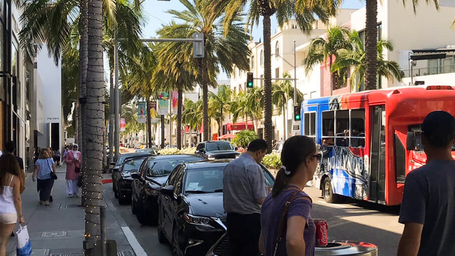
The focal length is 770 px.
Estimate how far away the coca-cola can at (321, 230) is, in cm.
446.9
